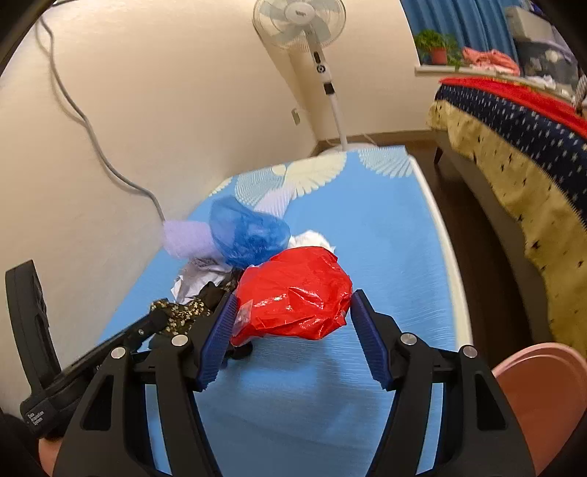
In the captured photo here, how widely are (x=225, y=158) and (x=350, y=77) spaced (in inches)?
39.98

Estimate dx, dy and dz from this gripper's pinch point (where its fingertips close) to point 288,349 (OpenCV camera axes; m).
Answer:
(-0.005, 0.059, 0.055)

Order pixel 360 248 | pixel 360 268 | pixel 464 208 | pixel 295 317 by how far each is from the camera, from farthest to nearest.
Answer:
pixel 464 208 → pixel 360 248 → pixel 360 268 → pixel 295 317

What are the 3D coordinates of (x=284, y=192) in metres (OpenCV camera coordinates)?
(-0.015, -0.088, 0.403)

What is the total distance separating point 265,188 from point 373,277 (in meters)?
0.311

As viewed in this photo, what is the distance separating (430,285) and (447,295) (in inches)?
0.77

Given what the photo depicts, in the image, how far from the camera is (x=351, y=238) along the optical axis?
264mm

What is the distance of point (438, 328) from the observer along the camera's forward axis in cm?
14.0

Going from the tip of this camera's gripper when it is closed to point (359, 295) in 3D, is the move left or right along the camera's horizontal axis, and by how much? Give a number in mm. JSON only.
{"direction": "right", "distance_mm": 31}

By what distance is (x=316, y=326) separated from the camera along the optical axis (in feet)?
0.360

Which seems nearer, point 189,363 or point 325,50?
point 189,363

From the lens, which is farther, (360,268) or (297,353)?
(360,268)

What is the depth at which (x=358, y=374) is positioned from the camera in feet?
0.481

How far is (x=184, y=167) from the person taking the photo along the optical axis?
1.477 ft

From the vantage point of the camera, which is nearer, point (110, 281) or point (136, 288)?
point (110, 281)

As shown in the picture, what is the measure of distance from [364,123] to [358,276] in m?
1.335

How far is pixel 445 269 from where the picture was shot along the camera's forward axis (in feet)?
0.570

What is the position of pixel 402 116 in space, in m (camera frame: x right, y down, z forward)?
(0.679, -0.777, 1.132)

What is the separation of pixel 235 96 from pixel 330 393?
2.582 feet

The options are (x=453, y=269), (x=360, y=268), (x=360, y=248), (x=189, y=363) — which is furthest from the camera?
(x=360, y=248)

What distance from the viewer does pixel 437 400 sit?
4.01 inches

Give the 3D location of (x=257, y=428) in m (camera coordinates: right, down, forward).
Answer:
(-0.029, 0.148, 0.131)

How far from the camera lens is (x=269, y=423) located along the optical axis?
0.438 ft

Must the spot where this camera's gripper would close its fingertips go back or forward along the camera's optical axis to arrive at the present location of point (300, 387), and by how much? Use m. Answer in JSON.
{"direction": "forward", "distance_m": 0.024}

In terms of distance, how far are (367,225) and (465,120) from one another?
0.553 metres

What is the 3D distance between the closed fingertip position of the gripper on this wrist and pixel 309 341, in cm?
7.7

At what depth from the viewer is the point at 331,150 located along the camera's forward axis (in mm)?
1295
